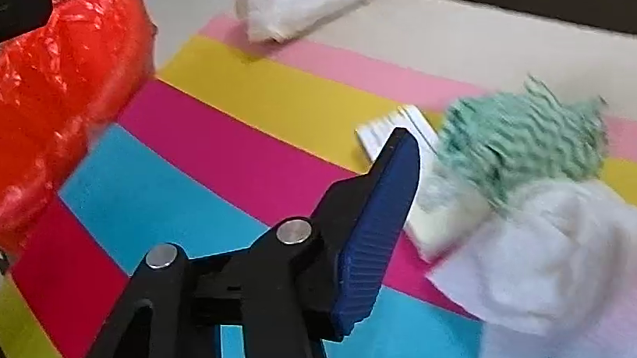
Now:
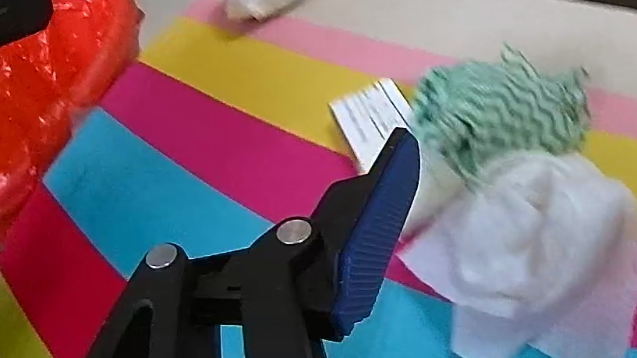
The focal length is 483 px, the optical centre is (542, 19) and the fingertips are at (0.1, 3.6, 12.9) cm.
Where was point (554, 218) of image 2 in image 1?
[582, 243]
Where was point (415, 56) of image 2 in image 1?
[439, 84]
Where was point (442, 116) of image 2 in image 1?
[472, 146]
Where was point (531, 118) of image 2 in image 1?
[554, 146]
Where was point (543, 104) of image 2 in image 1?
[565, 133]
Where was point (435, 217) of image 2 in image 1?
[463, 239]
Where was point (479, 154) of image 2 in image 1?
[508, 182]
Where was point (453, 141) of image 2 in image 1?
[485, 170]
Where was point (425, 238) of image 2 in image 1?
[453, 259]
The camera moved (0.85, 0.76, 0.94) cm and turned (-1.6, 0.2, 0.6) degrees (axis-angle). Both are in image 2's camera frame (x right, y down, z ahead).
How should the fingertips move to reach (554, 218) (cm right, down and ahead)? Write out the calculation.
In image 1: (582, 243)
Lens distortion: too large to triangulate
Depth by eye ~ 12.5 cm
Right of the camera ~ 0.3 cm
Down from the camera ~ 5.5 cm
Offset = (right, down, depth) - fingertips = (0.3, 5.5, 12.5) - (0.1, 3.6, 12.9) = (0.2, 1.9, -0.4) cm
Would closing now pinch that exact spot? maybe
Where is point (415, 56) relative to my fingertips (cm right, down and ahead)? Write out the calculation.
In image 1: (439, 84)
Lens distortion: too large to triangulate
Depth by eye ~ 23.5 cm
Right of the camera ~ -6.4 cm
Down from the camera ~ 1.9 cm
Offset = (right, down, depth) - fingertips = (-6.4, 1.9, 23.5) - (0.1, 3.6, 12.9) = (-6.5, -1.7, 10.6) cm
Would closing now pinch that exact spot? no
